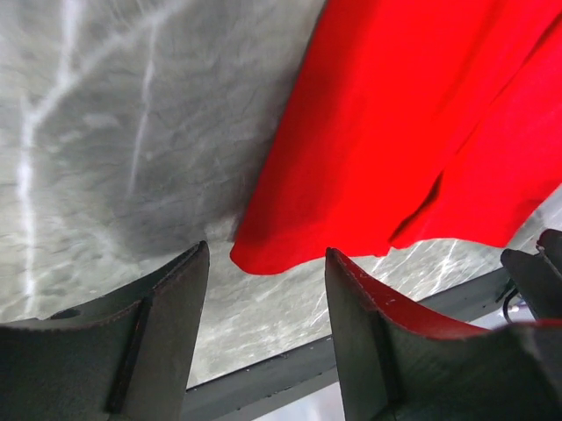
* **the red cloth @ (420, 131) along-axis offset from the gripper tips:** 4.6 centimetres
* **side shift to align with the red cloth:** 6.8 centimetres right
